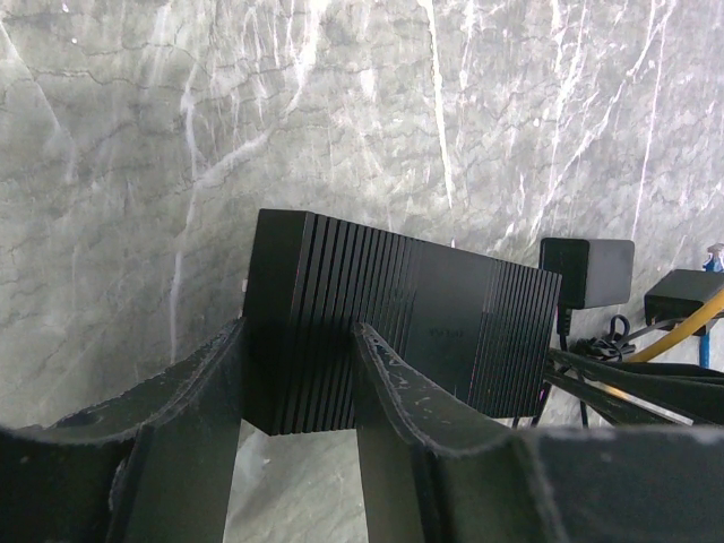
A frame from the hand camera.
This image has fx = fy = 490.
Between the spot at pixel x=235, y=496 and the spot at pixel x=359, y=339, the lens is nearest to the spot at pixel x=359, y=339.
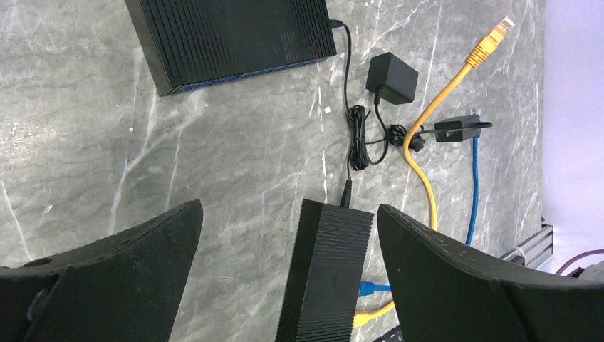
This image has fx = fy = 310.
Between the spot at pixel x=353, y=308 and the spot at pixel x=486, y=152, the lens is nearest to the spot at pixel x=353, y=308.
